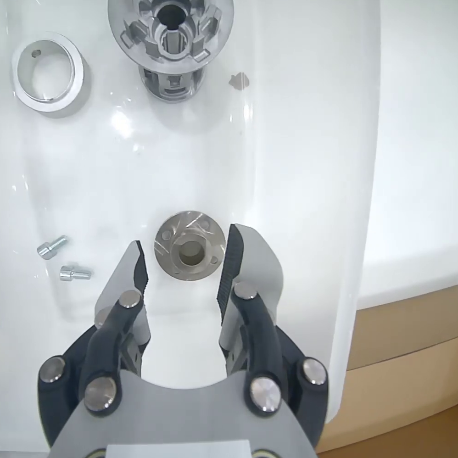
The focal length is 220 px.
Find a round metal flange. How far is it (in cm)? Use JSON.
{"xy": [190, 242], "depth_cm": 16.9}
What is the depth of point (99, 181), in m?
0.166
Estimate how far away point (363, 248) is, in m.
0.191
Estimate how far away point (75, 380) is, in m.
0.065
